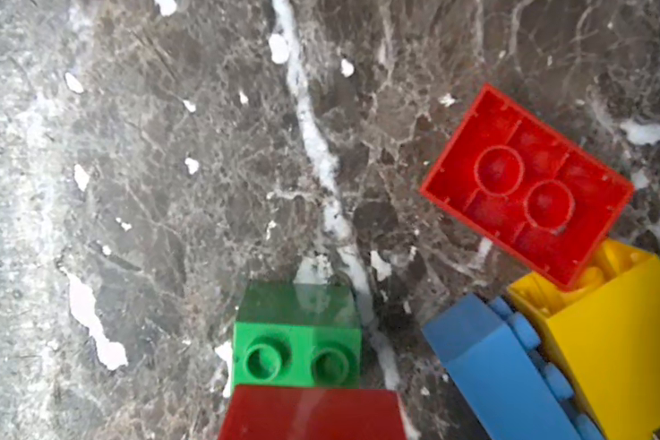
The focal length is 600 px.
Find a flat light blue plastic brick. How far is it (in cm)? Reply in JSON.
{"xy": [527, 429], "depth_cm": 15.6}
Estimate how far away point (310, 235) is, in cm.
18.3
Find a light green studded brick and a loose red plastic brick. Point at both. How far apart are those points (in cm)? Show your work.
Light green studded brick: pixel (296, 341), depth ≈ 14.7 cm
Loose red plastic brick: pixel (522, 184), depth ≈ 16.1 cm
Offset across the image ≈ 7.0 cm
Depth offset = 16.1 − 14.7 = 1.4 cm
Total distance = √(offset across the image² + depth offset²) = √(7.0² + 1.4²) = 7.1 cm
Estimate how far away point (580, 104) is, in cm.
17.9
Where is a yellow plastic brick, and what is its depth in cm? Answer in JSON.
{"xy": [621, 347], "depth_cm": 15.3}
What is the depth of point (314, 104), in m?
0.180
